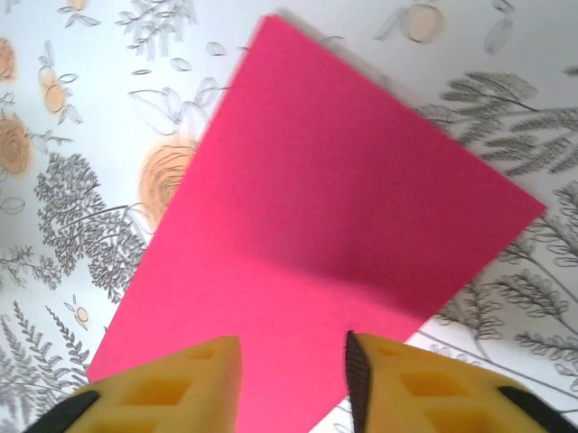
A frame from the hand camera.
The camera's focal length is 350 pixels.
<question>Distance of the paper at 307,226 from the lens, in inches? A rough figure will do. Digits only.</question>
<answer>5</answer>
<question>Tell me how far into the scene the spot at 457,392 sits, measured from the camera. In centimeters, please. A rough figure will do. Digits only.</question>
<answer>7</answer>
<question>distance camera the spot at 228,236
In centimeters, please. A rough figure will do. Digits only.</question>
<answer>13</answer>
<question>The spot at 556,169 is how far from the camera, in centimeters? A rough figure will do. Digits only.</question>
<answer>9</answer>
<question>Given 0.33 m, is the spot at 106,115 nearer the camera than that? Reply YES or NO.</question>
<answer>YES</answer>
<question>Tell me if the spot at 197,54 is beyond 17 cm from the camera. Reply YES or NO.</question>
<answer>NO</answer>
